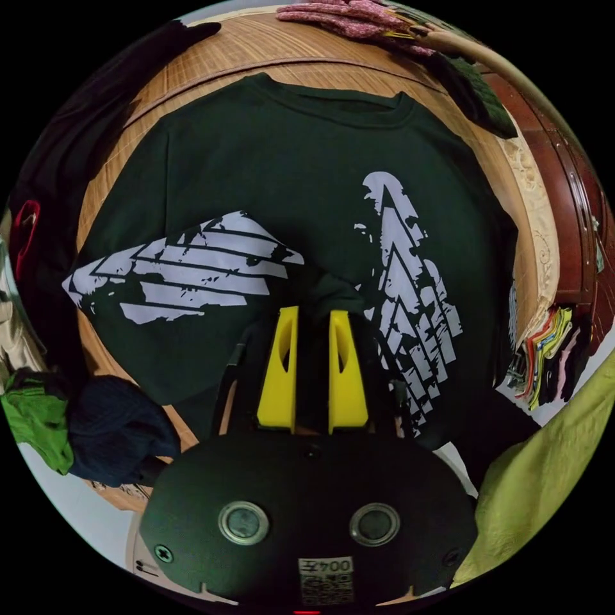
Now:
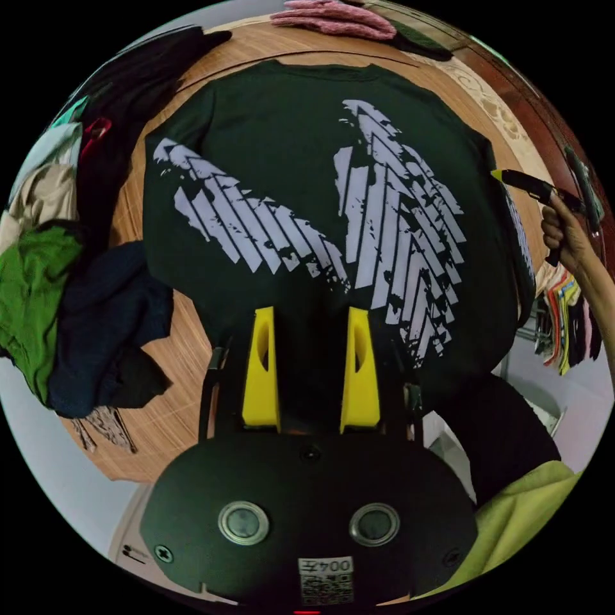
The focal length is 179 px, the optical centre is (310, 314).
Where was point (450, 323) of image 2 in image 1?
[420, 424]
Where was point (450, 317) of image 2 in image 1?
[421, 420]
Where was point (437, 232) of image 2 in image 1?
[429, 362]
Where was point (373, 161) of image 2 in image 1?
[383, 297]
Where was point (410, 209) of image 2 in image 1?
[408, 350]
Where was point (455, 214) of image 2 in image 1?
[455, 334]
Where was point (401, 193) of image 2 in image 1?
[403, 335]
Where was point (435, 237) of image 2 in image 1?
[425, 368]
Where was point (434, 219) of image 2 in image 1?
[431, 350]
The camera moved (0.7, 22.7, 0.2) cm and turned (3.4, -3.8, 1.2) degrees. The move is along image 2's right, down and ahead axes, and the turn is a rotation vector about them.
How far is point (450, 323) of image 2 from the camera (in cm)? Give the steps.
In image 1: (420, 424)
Lens distortion: too large to triangulate
Estimated depth ≈ 26.2 cm
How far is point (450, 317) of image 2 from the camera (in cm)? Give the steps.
In image 1: (421, 420)
Lens distortion: too large to triangulate
Estimated depth ≈ 26.0 cm
